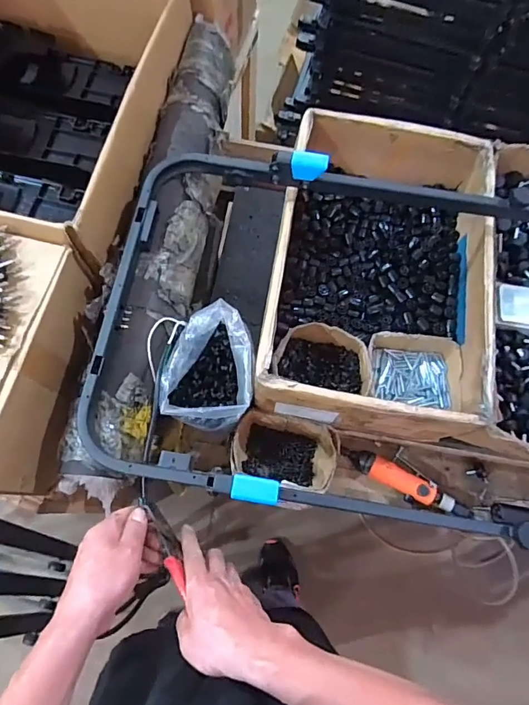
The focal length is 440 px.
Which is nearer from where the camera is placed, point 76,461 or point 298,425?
point 76,461

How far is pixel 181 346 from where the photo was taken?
0.666m

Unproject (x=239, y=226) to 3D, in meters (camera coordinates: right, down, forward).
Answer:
(-0.053, -0.265, 0.931)

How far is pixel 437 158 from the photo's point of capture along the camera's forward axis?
85.2 centimetres

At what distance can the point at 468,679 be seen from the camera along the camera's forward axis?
1.224 meters

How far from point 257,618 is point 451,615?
1068mm

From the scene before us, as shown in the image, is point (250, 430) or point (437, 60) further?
point (437, 60)

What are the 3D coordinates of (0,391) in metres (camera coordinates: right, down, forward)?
(-0.327, 0.049, 0.550)

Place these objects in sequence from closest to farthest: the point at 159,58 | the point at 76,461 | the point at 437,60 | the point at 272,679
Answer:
the point at 272,679 → the point at 76,461 → the point at 159,58 → the point at 437,60

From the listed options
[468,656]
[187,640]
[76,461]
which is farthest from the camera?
[468,656]

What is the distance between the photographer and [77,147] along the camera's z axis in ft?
2.831

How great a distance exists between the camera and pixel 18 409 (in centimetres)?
57.1

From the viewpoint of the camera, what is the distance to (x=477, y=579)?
120.5 centimetres

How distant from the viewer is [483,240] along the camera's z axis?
2.450 ft

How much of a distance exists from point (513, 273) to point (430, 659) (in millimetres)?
1095

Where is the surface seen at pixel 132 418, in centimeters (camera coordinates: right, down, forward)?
(-18.6, 9.3, 62.7)

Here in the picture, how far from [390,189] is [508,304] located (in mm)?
332

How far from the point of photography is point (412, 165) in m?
0.879

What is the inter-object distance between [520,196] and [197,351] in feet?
1.802

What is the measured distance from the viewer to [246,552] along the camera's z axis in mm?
1306

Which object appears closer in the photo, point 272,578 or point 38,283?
point 38,283

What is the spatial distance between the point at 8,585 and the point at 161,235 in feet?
1.779

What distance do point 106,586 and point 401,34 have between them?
203.1 centimetres
